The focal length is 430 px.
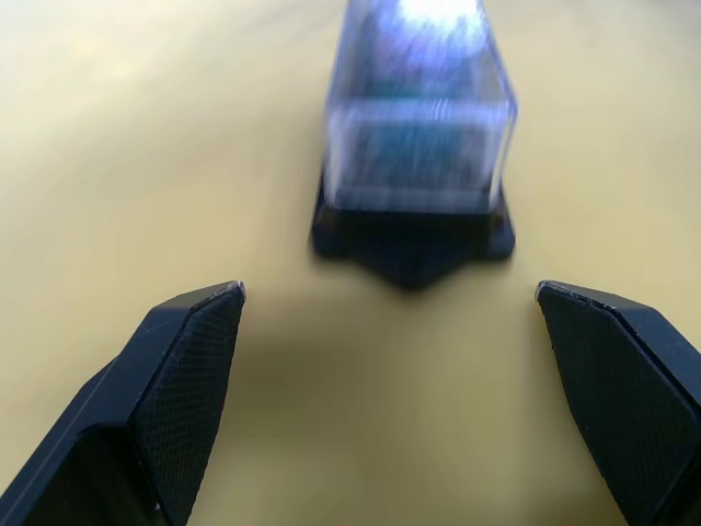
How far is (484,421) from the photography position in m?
0.090

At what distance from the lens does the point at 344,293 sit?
0.109 m

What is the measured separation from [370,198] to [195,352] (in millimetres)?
54

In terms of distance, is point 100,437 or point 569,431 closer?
point 100,437

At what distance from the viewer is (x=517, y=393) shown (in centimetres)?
9.3

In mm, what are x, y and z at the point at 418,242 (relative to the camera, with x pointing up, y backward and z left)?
(4, -108, -18)

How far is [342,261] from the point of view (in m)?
0.115

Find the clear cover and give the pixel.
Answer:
[416,132]

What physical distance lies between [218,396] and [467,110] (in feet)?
0.247

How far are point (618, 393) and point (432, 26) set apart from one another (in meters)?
0.090

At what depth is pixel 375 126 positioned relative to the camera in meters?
0.091

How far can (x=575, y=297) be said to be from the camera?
3.43 inches

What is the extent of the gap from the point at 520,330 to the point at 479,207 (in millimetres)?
31

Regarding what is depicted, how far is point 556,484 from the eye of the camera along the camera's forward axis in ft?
0.268

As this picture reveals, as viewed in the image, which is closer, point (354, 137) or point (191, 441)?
point (191, 441)

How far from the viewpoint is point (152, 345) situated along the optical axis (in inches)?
2.61

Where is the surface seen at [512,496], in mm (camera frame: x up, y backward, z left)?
(-45, -81, -31)
